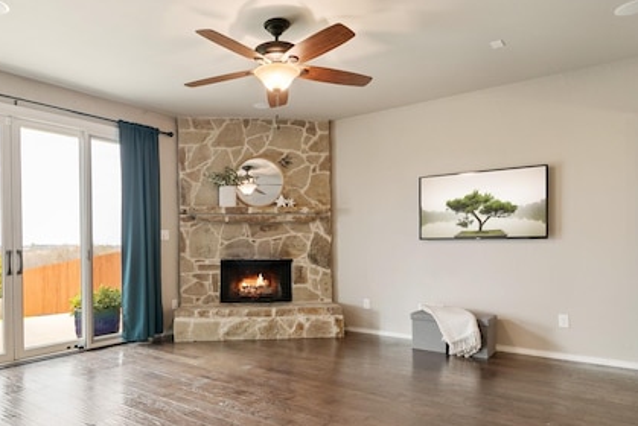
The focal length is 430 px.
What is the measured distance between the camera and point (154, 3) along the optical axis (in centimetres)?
295

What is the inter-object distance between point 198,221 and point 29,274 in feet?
6.93

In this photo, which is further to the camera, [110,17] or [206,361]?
[206,361]

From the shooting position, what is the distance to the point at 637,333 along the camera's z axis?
167 inches

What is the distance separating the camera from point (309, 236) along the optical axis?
589cm

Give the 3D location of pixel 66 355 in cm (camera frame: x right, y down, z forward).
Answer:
(-274, 154, 425)

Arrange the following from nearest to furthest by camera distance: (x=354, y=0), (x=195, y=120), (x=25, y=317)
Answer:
(x=354, y=0) → (x=25, y=317) → (x=195, y=120)

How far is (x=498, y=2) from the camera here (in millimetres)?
3227

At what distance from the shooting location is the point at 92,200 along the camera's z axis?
15.4ft

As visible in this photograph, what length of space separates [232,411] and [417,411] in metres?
1.31

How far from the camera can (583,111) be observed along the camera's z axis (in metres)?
4.57

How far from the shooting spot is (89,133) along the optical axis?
186 inches

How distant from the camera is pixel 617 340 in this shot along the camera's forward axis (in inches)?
170

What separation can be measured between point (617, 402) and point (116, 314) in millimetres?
4872

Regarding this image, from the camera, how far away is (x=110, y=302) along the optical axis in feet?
15.7

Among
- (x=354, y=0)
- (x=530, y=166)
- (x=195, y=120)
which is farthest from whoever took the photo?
(x=195, y=120)

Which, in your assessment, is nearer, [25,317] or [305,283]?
[25,317]

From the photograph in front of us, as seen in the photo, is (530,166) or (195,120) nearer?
(530,166)

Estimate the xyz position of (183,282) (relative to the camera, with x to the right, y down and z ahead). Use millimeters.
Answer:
(-1828, 930, 5499)

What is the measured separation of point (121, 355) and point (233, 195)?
92.8 inches

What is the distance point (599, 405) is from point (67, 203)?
204 inches

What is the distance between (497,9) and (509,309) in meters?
2.99

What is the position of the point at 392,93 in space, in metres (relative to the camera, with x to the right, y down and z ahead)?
(0.78, -1.32, 5.04)
